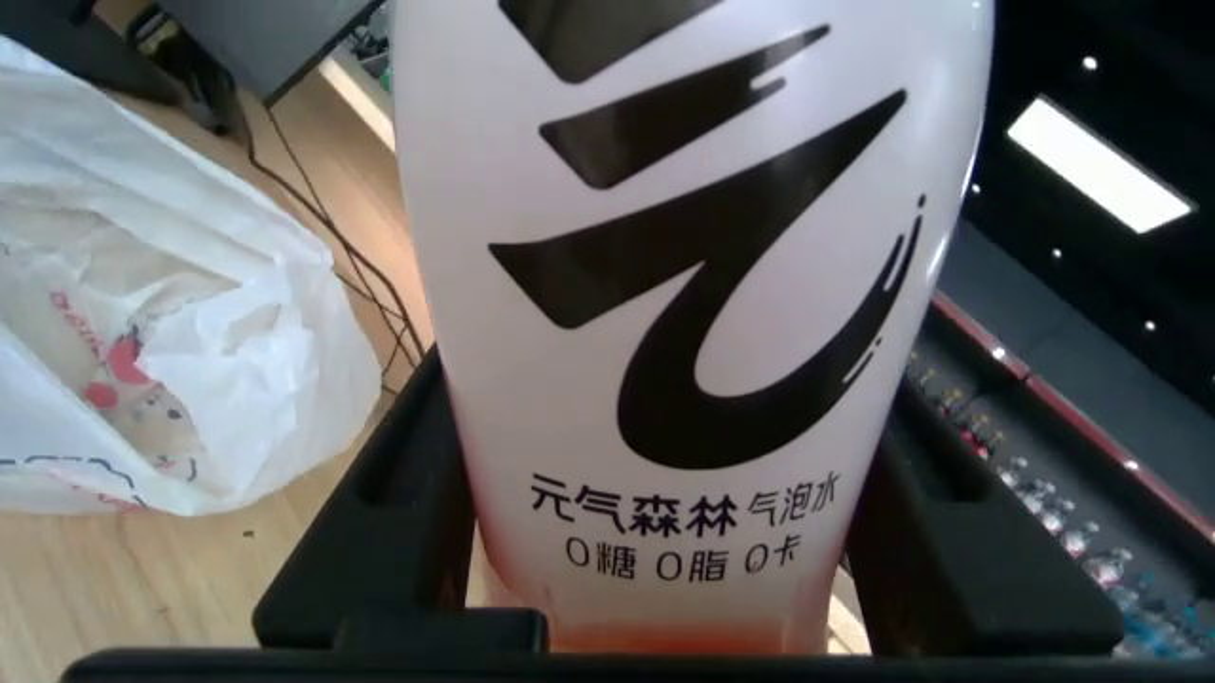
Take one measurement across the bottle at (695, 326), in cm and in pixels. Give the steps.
True size ≈ 5.6 cm
Endpoints: (435, 326), (917, 326)
Size in the image = 917 - 435 = 482 px
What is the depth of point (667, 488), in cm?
7.1
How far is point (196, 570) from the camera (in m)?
0.284
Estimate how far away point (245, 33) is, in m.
0.562
